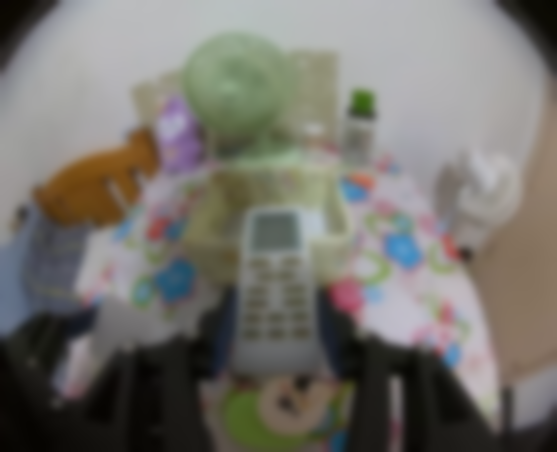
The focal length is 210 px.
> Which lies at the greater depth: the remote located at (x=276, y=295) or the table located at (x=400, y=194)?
The table
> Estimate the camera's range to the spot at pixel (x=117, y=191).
Roughly 67.2 centimetres
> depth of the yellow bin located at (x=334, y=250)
Roughly 22.2 centimetres
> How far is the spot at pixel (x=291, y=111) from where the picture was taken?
Roughly 51.3 centimetres
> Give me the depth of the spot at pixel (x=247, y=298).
Roughly 11.2 centimetres
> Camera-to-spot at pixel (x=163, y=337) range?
Roughly 10.3 centimetres
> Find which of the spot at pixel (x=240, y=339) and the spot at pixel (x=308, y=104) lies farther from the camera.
The spot at pixel (x=308, y=104)
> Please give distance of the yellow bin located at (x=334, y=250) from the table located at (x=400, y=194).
Roughly 29.4 centimetres
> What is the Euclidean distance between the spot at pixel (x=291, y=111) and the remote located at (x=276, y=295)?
Roughly 55.4 centimetres
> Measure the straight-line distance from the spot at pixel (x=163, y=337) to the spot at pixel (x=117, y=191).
Roughly 84.6 centimetres
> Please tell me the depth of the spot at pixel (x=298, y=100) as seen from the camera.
Roughly 48.8 centimetres
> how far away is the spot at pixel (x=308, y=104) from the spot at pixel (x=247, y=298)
Roughly 56.2 centimetres
